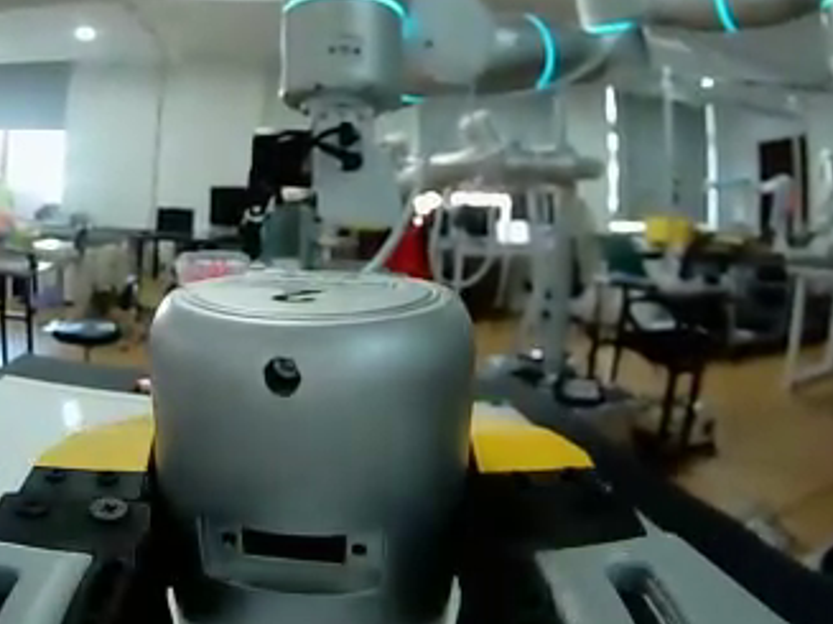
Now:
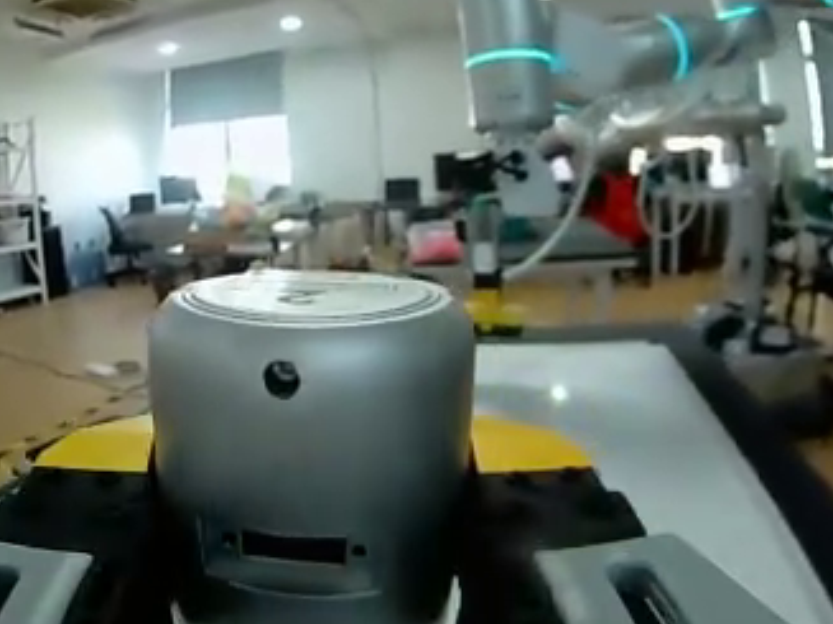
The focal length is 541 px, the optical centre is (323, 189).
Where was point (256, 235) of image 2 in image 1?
[13, 251]
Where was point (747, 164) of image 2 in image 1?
[552, 218]
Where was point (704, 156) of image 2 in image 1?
[493, 213]
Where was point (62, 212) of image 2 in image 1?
out of view
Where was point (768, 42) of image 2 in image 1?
[638, 66]
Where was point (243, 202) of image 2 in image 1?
[3, 213]
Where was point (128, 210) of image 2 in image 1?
out of view
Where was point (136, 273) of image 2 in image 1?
out of view
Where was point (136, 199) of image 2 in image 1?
out of view
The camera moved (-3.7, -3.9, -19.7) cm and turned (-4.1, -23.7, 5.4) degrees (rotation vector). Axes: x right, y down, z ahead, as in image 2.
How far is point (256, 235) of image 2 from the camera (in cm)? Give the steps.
Same point in image 1: (13, 251)
Lens distortion: too large to triangulate
Depth ≈ 237.8 cm
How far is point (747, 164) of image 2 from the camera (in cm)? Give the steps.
Same point in image 1: (552, 218)
Lens distortion: too large to triangulate
Depth ≈ 174.3 cm
